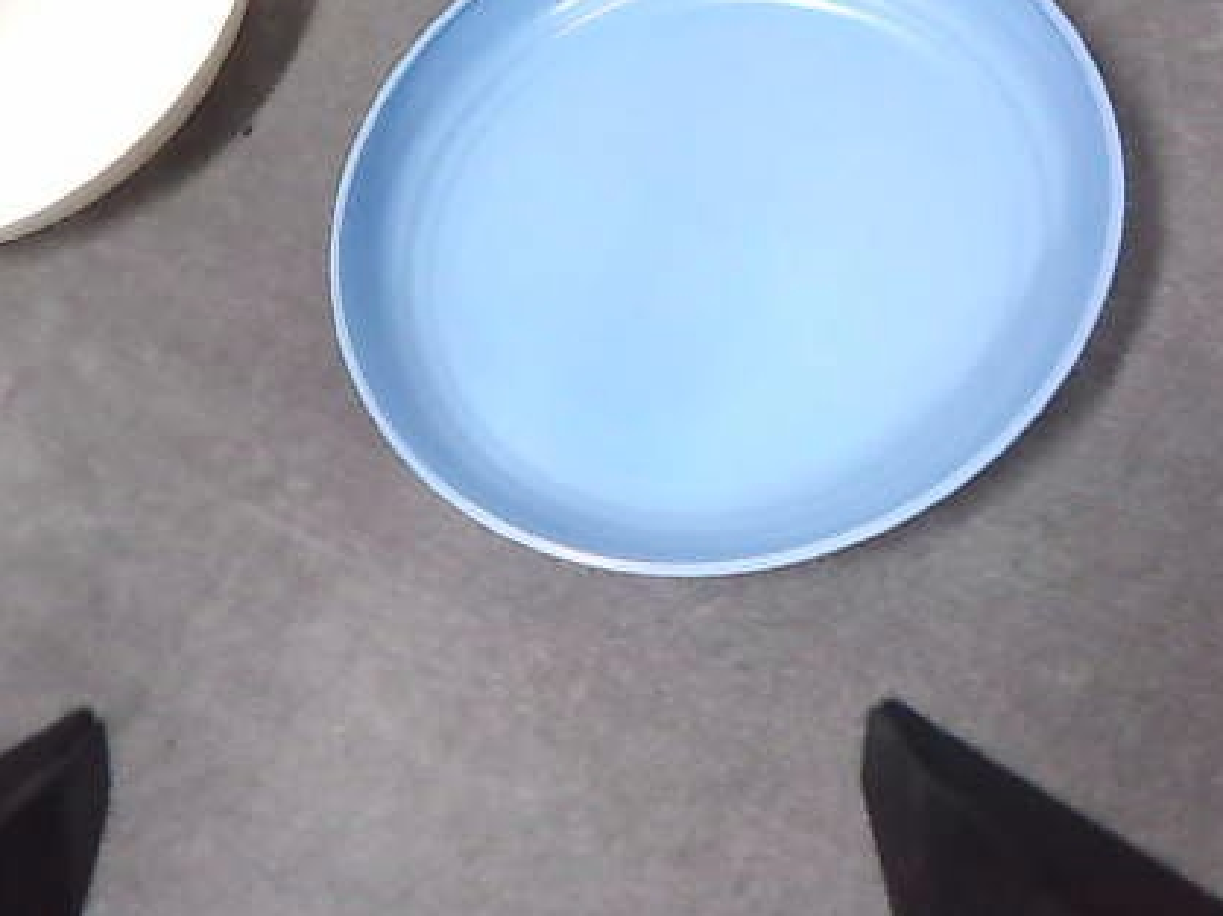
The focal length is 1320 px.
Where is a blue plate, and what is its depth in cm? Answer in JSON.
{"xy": [729, 223], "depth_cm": 35.7}
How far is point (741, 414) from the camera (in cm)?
33.7
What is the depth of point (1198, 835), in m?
0.28
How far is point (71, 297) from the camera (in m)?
0.42
